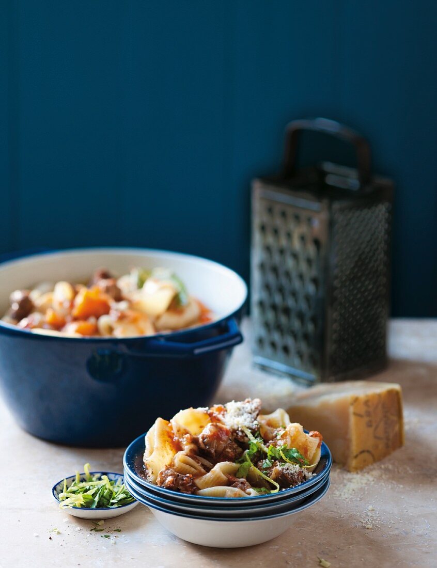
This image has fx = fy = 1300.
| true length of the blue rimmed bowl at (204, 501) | 136mm. |
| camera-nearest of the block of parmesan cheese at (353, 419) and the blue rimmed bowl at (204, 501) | The blue rimmed bowl. |
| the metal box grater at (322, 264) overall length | 252mm. |
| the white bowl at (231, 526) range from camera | 884mm. |
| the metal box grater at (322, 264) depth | 1212mm. |
